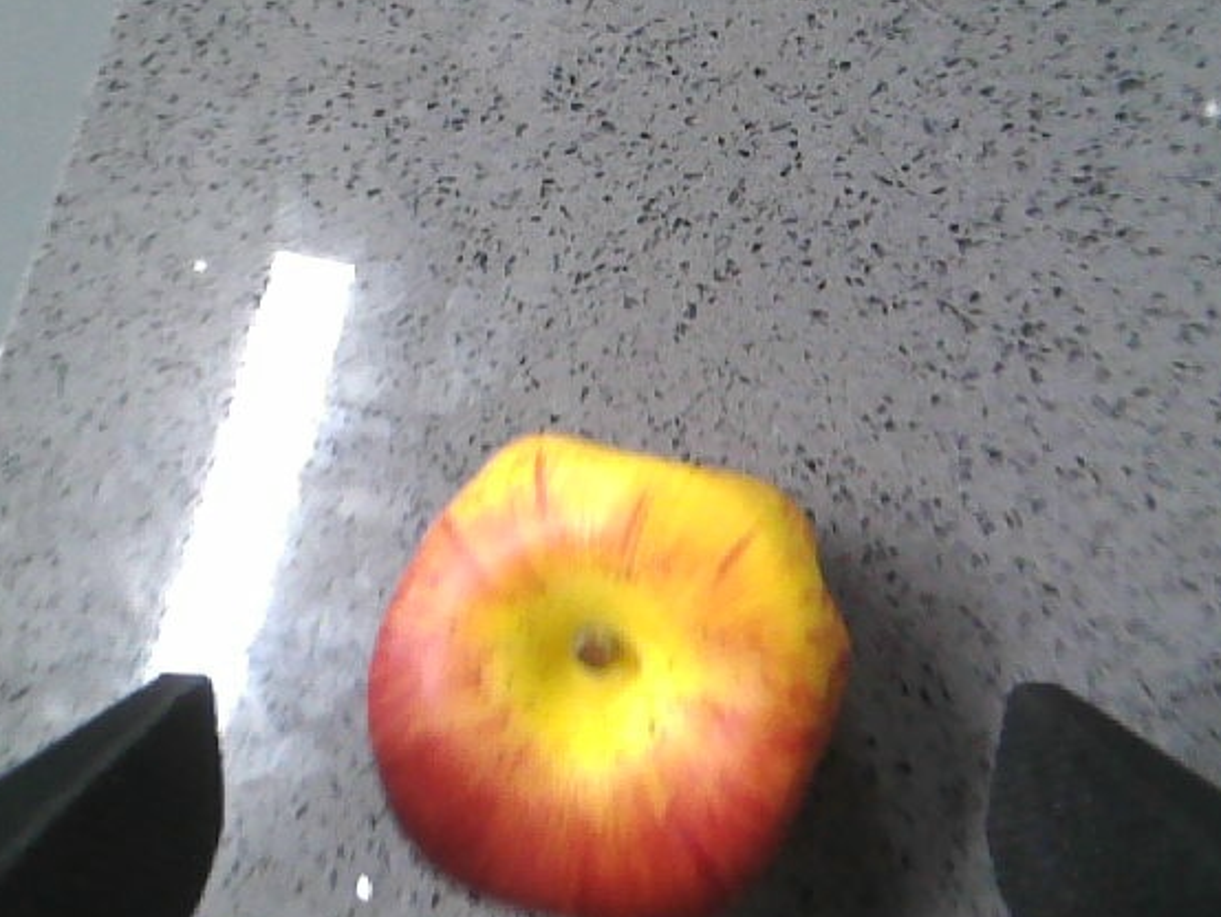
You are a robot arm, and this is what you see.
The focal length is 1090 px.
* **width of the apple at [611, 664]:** 6.4 cm
